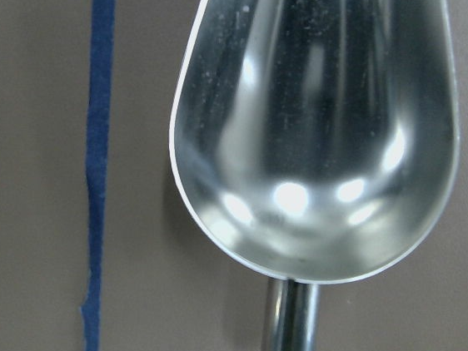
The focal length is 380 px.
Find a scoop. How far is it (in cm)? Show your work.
Position in the image: (315, 124)
Edges: (171, 163), (456, 163)
Size in the image = 456 − 171 = 285 px
Physical size ≈ 12.2 cm
Depth = focal length × physical size / size in the image = 380 × 12.2 / 285 = 16.3 cm
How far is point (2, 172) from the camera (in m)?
0.17
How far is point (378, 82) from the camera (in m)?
0.15
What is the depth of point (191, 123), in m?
0.15
